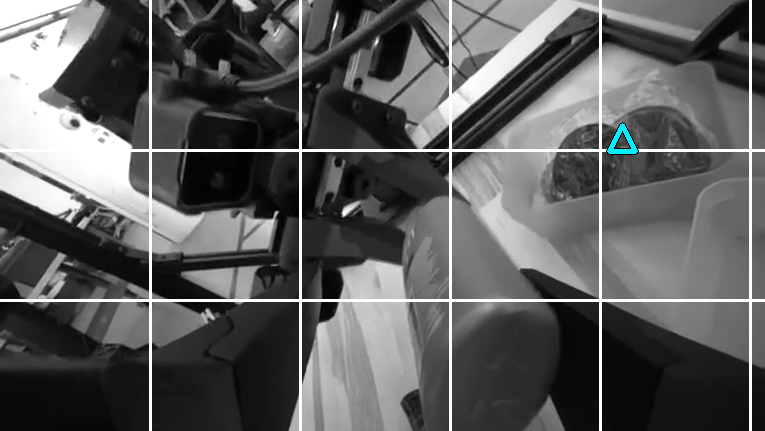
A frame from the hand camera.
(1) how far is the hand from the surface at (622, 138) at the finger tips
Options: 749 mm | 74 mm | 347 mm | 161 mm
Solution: 347 mm
